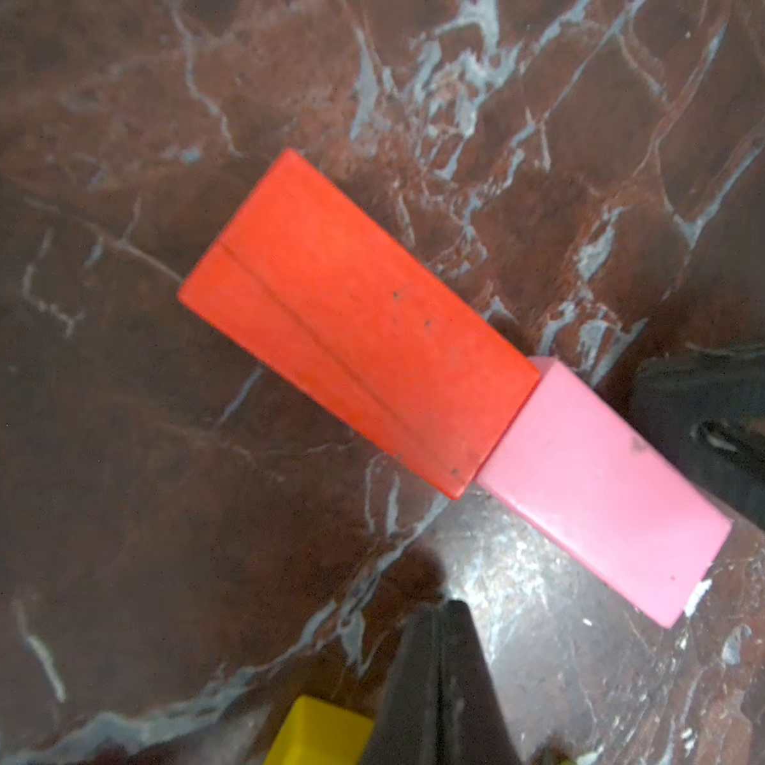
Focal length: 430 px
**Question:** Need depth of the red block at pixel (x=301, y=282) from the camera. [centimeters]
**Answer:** about 7.3 centimeters

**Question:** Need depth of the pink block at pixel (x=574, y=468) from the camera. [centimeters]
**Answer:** about 8.8 centimeters

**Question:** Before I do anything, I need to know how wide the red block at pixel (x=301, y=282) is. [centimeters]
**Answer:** about 2.9 centimeters

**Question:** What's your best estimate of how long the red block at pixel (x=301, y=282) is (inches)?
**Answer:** about 2.3 inches

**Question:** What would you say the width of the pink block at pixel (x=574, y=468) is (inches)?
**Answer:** about 1.1 inches

